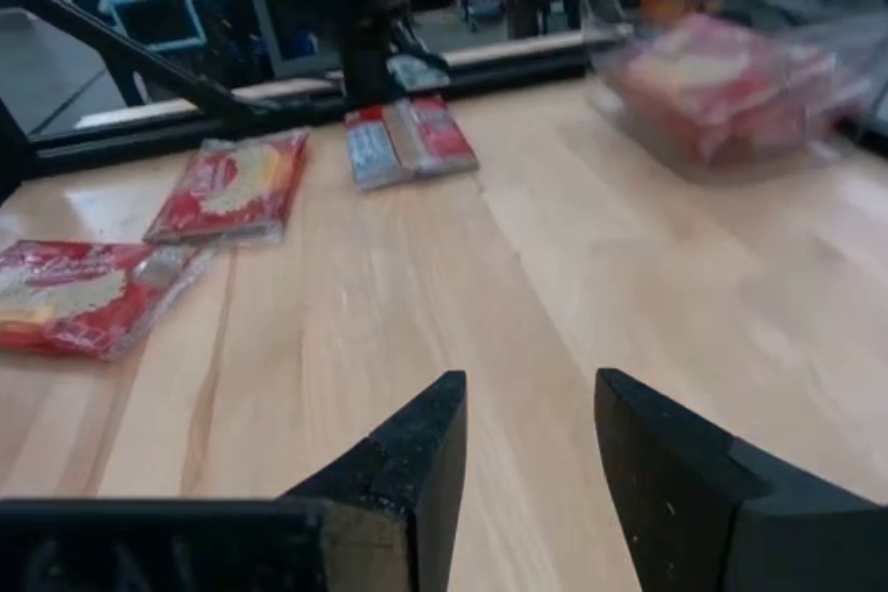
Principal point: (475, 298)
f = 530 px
Query: If the camera's axes are x right, y down, z forward, what are the coordinates of the red wrapper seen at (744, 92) relative to the camera, in mm?
Result: (185, -144, 369)
Query: Camera-frame coordinates of the top red popcorn packet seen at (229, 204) (x right, y down, z forward), in mm?
Result: (-193, -73, 411)
